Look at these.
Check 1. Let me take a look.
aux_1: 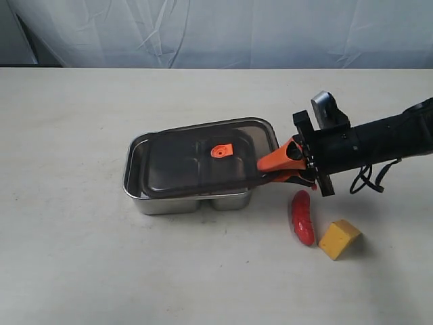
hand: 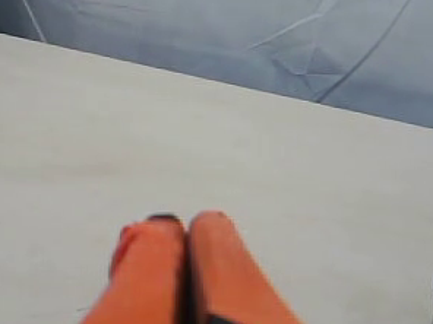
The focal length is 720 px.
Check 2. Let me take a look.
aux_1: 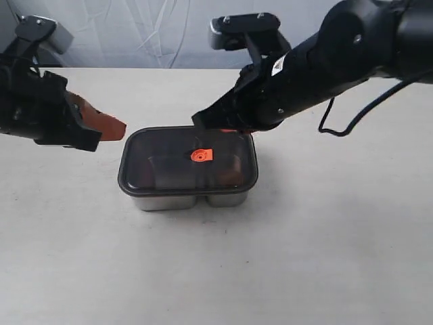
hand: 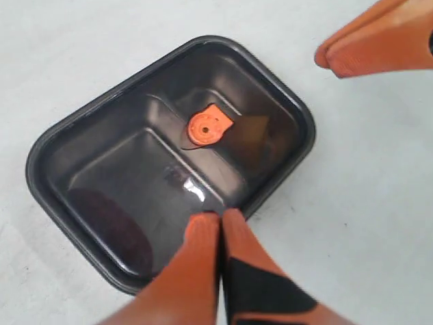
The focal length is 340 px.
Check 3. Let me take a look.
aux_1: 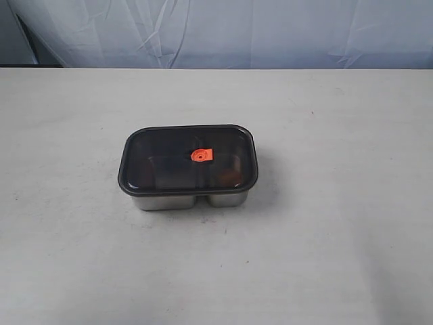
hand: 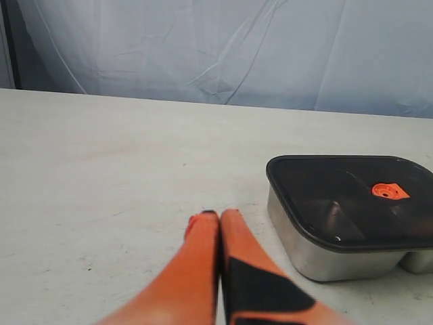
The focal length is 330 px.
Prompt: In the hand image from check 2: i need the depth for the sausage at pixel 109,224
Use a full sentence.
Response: The distance from the camera to the sausage at pixel 109,224 is 11in.

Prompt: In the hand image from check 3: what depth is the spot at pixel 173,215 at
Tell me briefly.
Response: The spot at pixel 173,215 sits 15in from the camera.

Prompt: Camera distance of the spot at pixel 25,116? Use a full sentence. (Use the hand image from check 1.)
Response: Looking through the camera, the spot at pixel 25,116 is about 22in away.

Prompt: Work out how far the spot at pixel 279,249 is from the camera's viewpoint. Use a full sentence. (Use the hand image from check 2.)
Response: Along the camera's viewing axis, the spot at pixel 279,249 is 13in out.

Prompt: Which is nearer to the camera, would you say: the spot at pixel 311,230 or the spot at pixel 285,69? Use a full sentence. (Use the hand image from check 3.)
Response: For the spot at pixel 311,230 versus the spot at pixel 285,69, closer to the camera is the spot at pixel 311,230.

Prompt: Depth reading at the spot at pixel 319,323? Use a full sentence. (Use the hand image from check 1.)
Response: Measured from the camera, the spot at pixel 319,323 is 17in away.

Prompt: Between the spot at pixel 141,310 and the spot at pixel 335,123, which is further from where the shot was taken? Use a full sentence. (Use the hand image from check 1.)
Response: Of the spot at pixel 335,123 and the spot at pixel 141,310, the one sitting further away is the spot at pixel 335,123.

